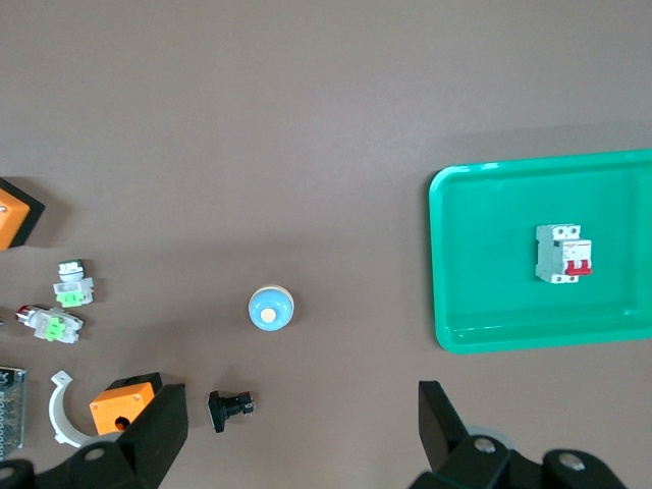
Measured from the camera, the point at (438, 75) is 0.53 m away.
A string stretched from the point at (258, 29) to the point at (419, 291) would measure 0.42 m.
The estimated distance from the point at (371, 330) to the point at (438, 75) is 0.37 m.
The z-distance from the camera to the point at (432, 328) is 0.58 m.
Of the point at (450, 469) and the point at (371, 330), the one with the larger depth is the point at (371, 330).
